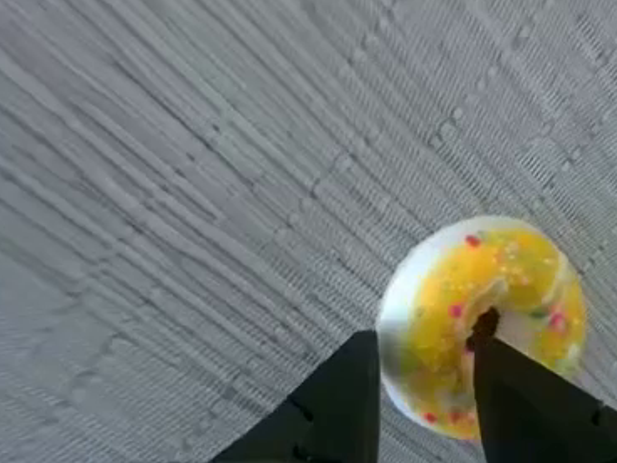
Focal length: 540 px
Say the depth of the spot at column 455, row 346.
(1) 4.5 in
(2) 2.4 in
1
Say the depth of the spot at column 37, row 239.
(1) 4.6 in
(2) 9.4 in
1
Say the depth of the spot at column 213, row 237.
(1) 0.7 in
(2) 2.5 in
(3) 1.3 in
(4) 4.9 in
4
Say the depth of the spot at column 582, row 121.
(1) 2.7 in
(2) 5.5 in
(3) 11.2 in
2
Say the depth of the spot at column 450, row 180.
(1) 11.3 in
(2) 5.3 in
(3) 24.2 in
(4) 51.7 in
2
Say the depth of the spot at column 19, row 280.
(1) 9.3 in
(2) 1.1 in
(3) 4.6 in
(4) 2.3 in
3
